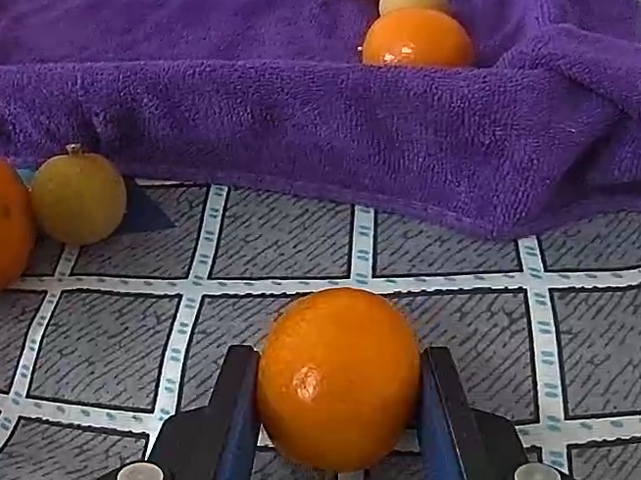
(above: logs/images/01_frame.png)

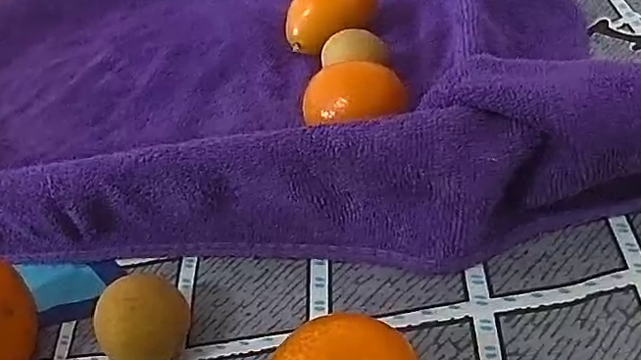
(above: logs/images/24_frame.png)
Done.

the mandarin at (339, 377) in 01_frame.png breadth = 2.9 cm
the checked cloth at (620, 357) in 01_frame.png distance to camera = 12.4 cm
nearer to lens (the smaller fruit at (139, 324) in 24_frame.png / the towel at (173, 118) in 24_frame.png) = the smaller fruit
